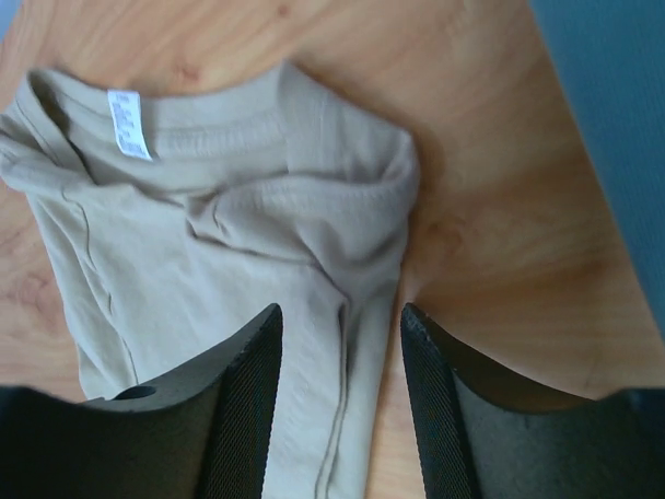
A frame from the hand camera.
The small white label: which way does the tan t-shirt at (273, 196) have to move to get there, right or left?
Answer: left
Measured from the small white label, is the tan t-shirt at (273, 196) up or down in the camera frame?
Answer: down
